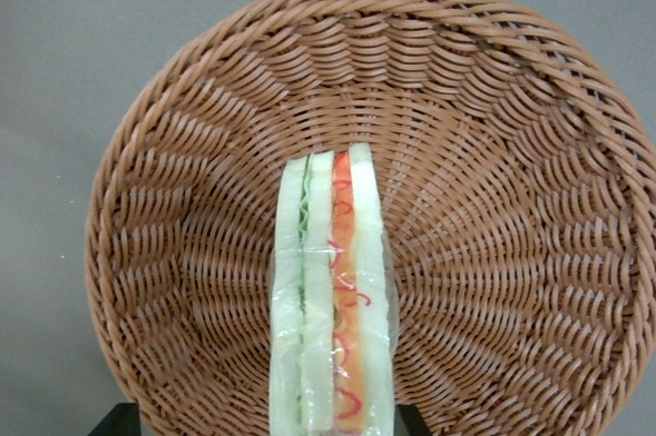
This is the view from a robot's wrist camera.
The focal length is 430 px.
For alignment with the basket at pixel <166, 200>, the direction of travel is left.
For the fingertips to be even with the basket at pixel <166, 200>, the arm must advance 10 cm.
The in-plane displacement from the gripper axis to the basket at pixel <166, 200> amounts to 6 cm to the left and 8 cm up.
